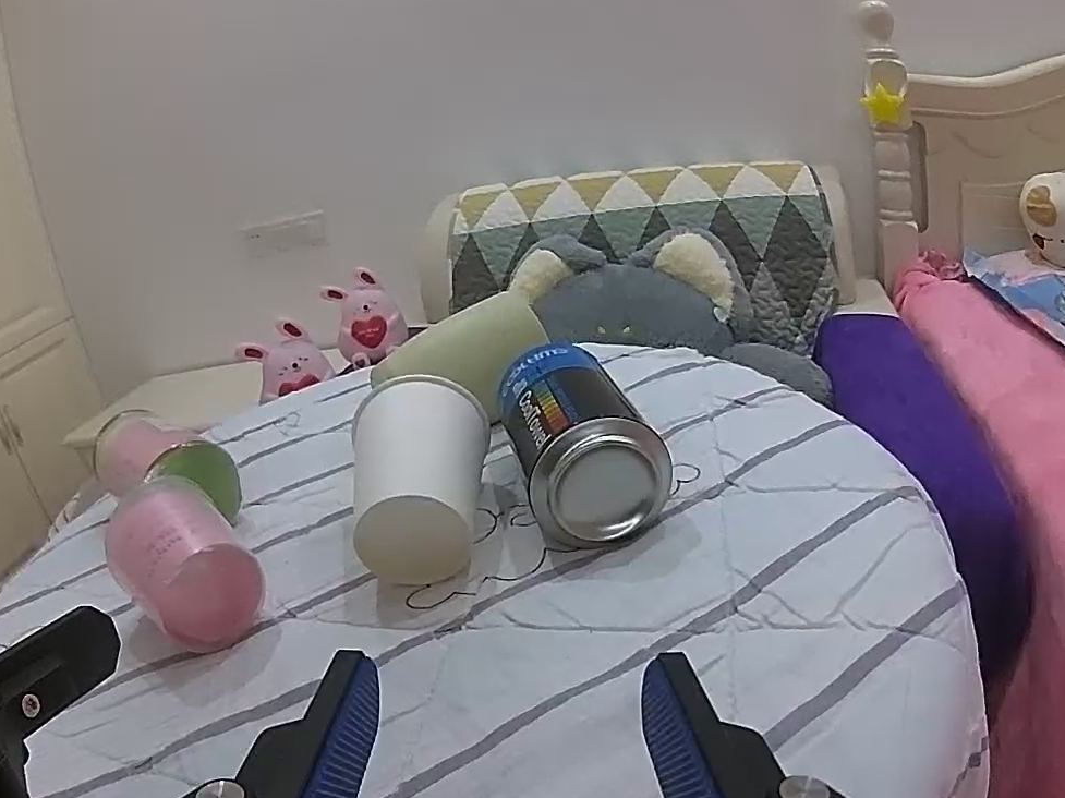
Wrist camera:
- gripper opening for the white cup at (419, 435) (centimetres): 6
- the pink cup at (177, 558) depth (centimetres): 26
